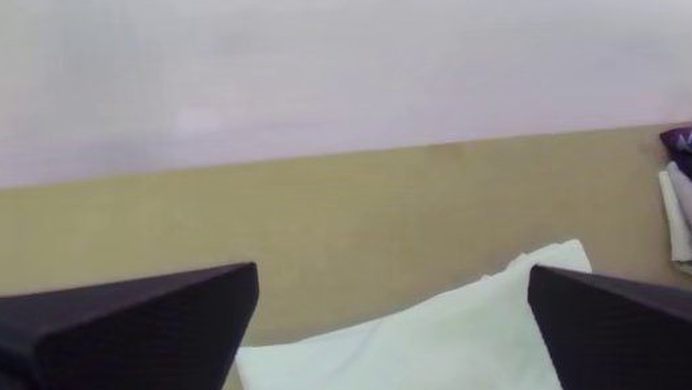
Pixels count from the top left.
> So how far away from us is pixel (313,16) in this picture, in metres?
Close to 0.469m.
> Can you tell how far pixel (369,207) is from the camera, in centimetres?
Around 44.7cm.
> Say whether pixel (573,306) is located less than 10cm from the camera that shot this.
yes
